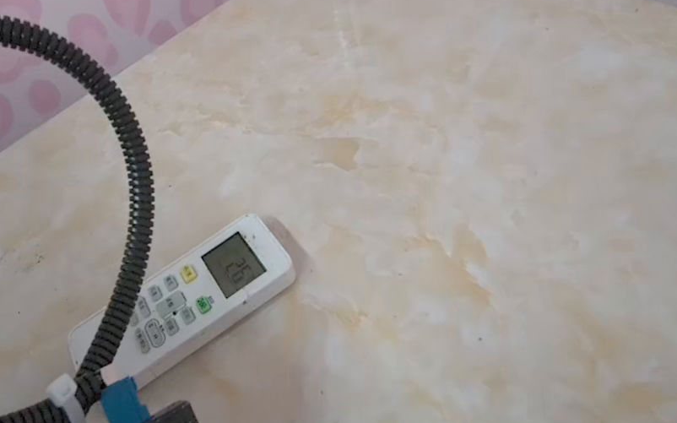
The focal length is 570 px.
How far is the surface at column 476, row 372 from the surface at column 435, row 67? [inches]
9.0 inches
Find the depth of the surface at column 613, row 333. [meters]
0.272 meters
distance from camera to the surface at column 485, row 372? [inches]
10.6 inches
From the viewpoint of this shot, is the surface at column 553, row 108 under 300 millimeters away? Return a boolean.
false
